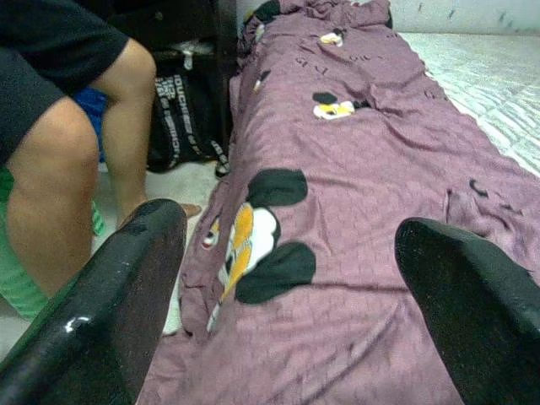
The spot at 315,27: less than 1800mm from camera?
yes
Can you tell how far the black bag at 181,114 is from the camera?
1160mm
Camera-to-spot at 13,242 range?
549mm
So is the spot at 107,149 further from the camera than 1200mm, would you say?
no
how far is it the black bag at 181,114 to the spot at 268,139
643mm
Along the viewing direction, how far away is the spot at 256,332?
324mm
